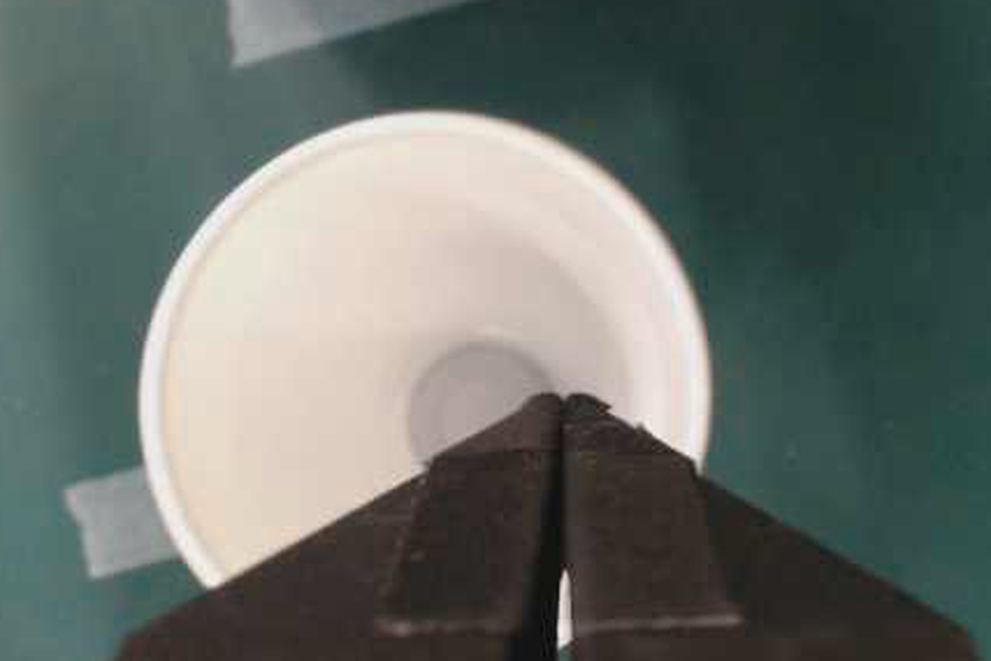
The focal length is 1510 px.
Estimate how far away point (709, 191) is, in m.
0.283
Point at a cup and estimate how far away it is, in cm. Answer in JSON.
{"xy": [353, 318], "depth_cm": 25.5}
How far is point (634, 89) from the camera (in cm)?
28.5
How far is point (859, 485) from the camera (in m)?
0.279
